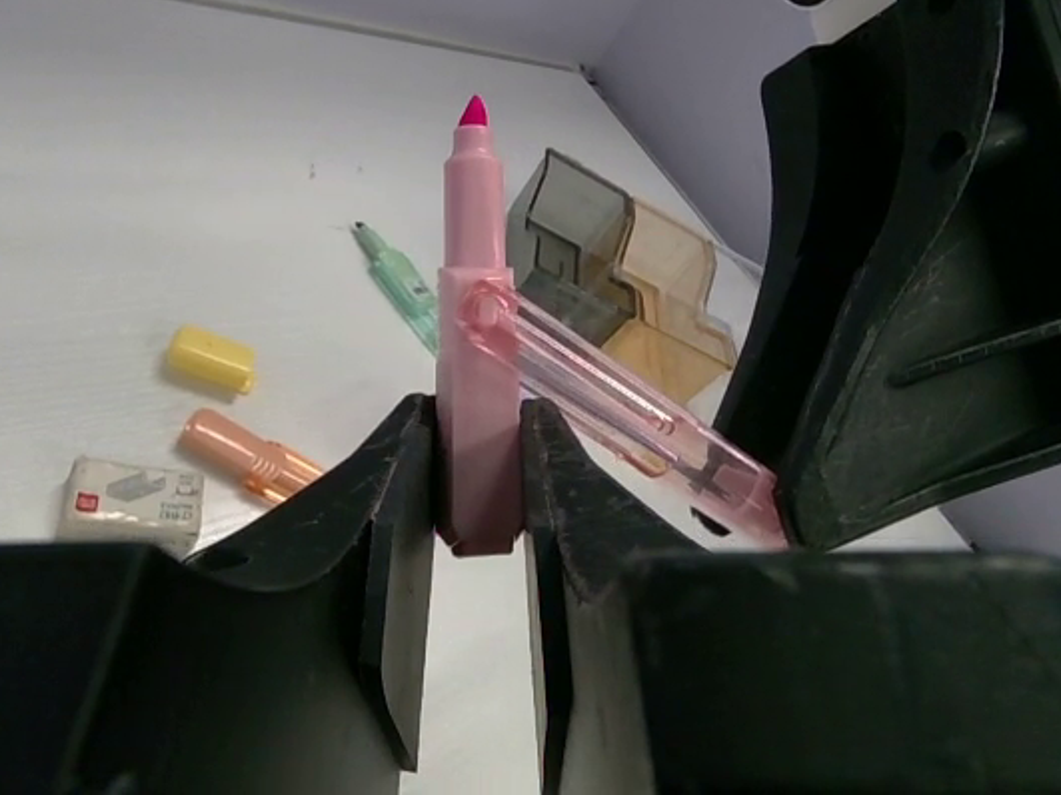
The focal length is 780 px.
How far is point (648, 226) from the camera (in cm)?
63.4
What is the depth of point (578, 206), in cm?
63.3
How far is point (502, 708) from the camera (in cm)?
6.2
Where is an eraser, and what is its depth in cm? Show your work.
Position in the image: (116, 504)
Endpoints: (64, 497), (200, 516)
Apparent size = sqrt((200 - 64)^2 + (516 - 497)^2) = 137 px
Real size: about 5.2 cm
Distance from the camera = focal length * real size / apparent size = 780 * 5.2 / 137 = 29.6 cm
